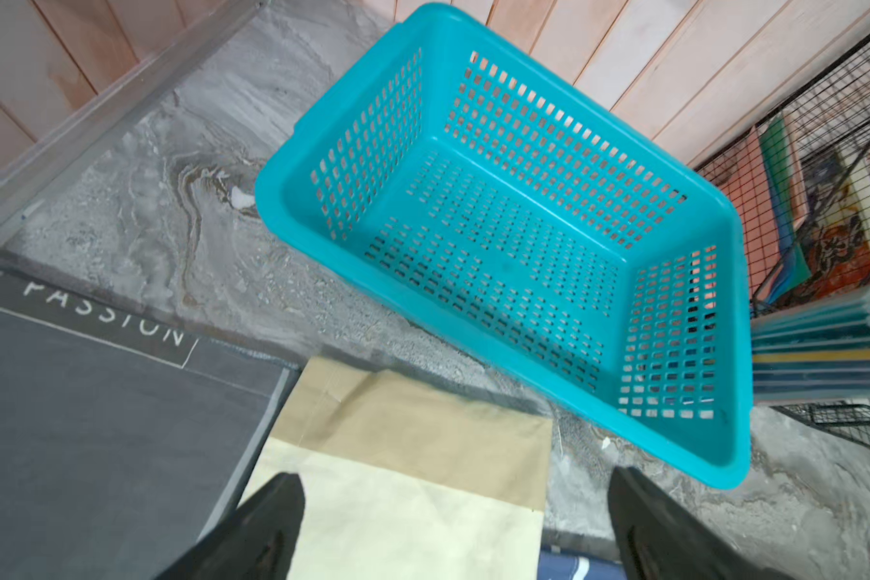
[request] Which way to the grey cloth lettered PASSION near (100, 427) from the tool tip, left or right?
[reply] Left!
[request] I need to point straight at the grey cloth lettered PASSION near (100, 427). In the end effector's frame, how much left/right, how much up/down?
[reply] Left by 0.214 m and down by 0.066 m.
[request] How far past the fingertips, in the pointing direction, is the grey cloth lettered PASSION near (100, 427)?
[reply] Roughly 0.078 m.
